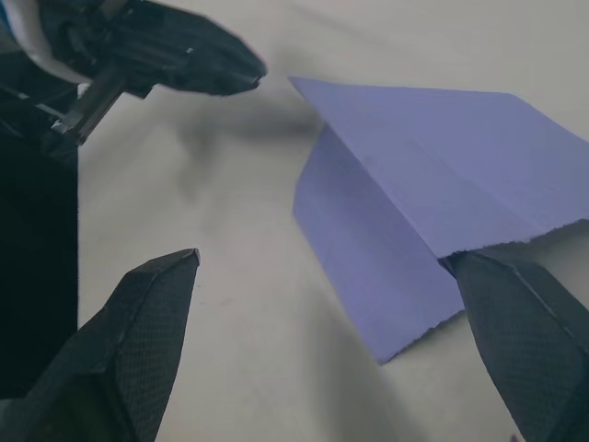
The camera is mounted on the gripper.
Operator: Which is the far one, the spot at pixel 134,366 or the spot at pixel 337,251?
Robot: The spot at pixel 337,251.
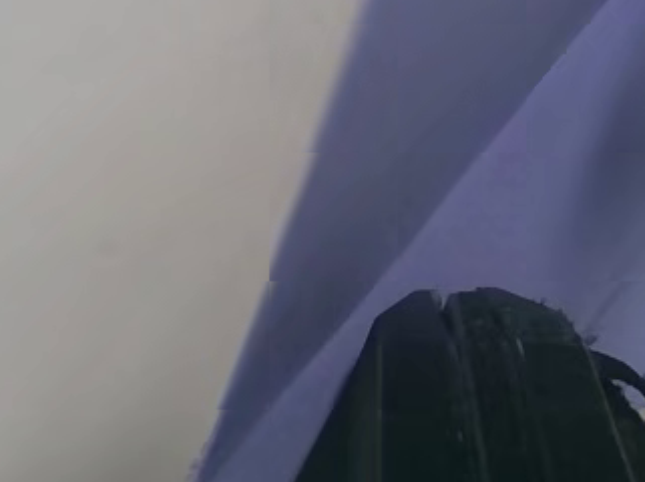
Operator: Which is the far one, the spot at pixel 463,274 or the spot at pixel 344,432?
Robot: The spot at pixel 463,274.
